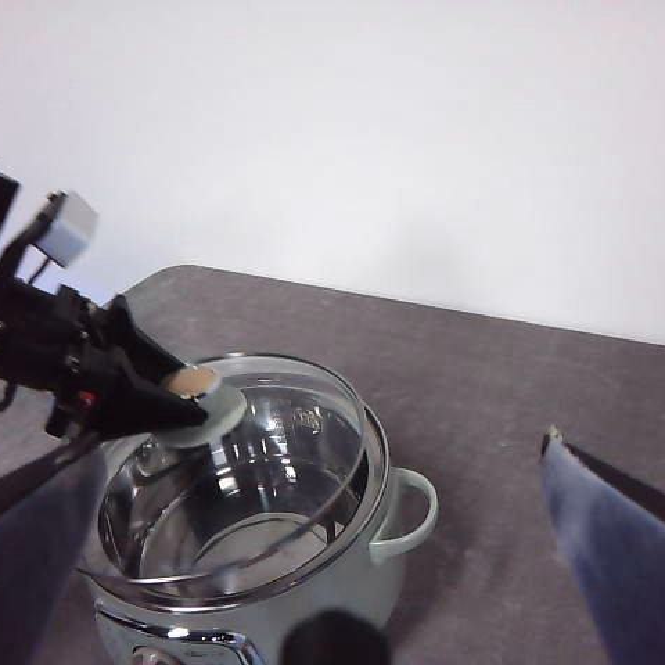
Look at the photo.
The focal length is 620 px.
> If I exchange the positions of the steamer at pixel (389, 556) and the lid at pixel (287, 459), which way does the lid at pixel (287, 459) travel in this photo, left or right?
right
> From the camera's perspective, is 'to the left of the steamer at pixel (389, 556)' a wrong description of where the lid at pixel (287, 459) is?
no
